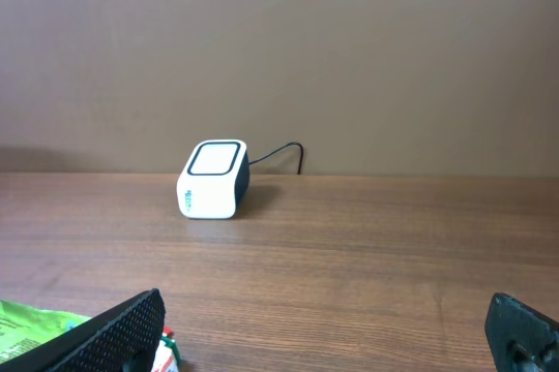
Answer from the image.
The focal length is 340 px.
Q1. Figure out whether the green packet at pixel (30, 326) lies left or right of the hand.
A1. Looks like left.

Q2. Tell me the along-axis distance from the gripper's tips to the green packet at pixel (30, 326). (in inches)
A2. Roughly 5.7 inches ahead of the tips.

